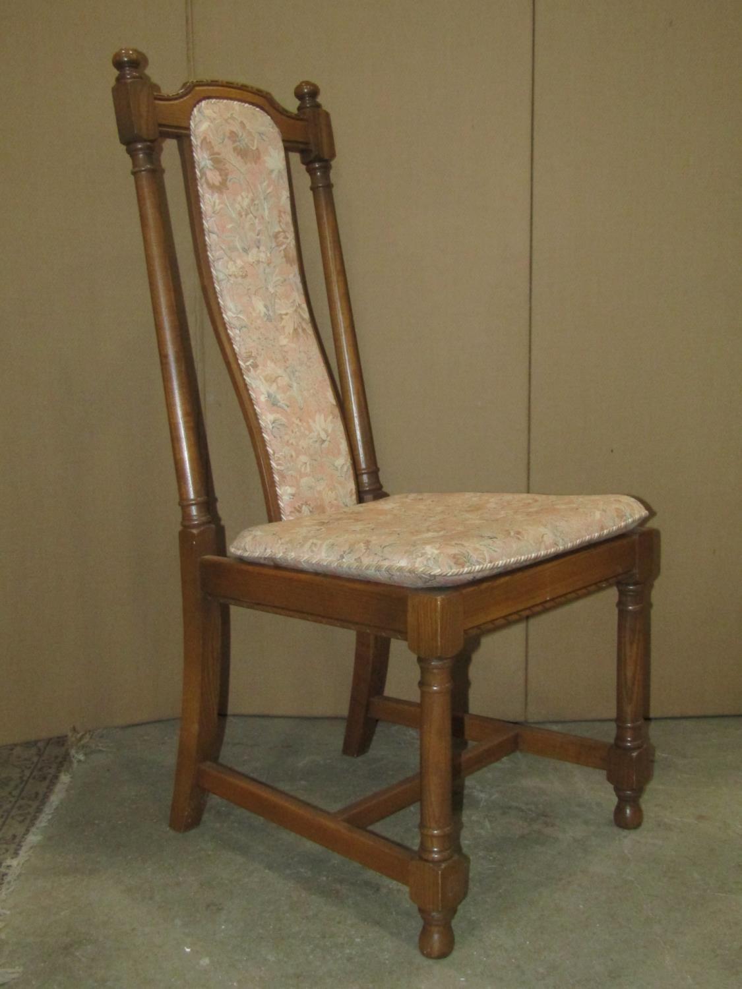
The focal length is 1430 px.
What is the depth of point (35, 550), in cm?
227.1
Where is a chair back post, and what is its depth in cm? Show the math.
Location: (164, 290)
Opposite edges: (124, 49), (200, 527)
Span in pixels = sqrt((200 - 124)^2 + (527 - 49)^2) = 484 px
True span: about 64.1 cm
Distance from the camera = focal length * true span / span in pixels = 1430 * 64.1 / 484 = 189.4 cm
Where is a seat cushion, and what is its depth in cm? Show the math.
Location: (437, 535)
Opposite edges: (229, 550), (645, 517)
Span in pixels = sqrt((645 - 229)^2 + (550 - 517)^2) = 417 px
True span: about 50.3 cm
Distance from the camera = focal length * true span / span in pixels = 1430 * 50.3 / 417 = 172.5 cm
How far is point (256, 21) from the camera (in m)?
2.217
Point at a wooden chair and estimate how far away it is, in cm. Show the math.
Location: (348, 506)
Opposite edges: (126, 49), (452, 941)
Span in pixels = sqrt((452 - 126)^2 + (941 - 49)^2) = 950 px
True span: about 126.1 cm
Distance from the camera = focal length * true span / span in pixels = 1430 * 126.1 / 950 = 189.8 cm
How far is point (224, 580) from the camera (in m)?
1.846
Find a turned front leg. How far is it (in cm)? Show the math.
Location: (436, 817)
Opposite edges: (436, 660), (439, 957)
Span in pixels = sqrt((439 - 436)^2 + (957 - 660)^2) = 297 px
True span: about 34.1 cm
Distance from the camera = focal length * true span / span in pixels = 1430 * 34.1 / 297 = 164.2 cm
